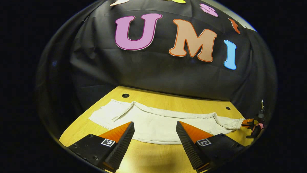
point (x=119, y=60) z-depth (cm) = 47.7
point (x=108, y=78) z-depth (cm) = 56.6
point (x=219, y=77) z-depth (cm) = 43.0
point (x=170, y=40) z-depth (cm) = 37.4
